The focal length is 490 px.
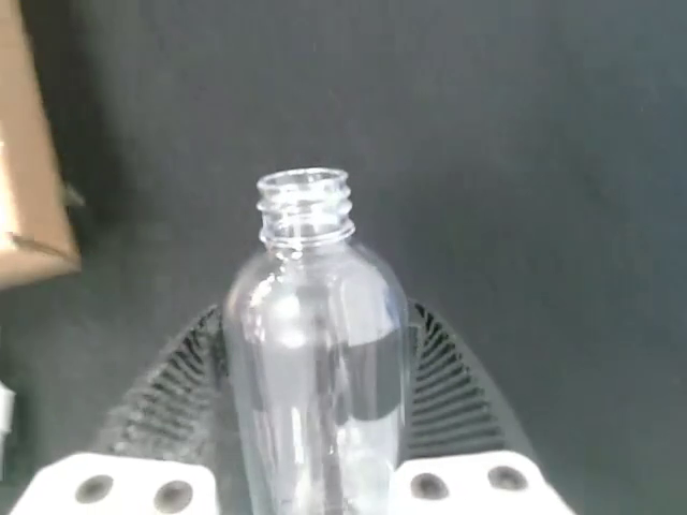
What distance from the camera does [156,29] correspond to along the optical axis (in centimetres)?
24.9

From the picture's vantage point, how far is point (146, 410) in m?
0.093

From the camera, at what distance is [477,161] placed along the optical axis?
0.829ft

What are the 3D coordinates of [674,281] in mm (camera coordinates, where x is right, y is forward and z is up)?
(172, 249, -15)

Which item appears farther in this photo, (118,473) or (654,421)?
(654,421)

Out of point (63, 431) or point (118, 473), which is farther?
point (63, 431)

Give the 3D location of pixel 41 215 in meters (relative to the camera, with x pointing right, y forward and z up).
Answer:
(-0.128, 0.211, 0.016)

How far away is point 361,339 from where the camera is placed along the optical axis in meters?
0.112

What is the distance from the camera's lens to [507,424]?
0.293ft

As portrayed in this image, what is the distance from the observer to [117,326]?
0.228 m

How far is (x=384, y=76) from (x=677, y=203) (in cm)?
16.7

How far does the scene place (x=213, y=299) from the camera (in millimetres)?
234

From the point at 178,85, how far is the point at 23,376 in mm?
156

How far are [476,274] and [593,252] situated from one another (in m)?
0.062

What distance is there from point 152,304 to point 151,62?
121 mm

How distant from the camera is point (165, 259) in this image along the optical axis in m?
0.234
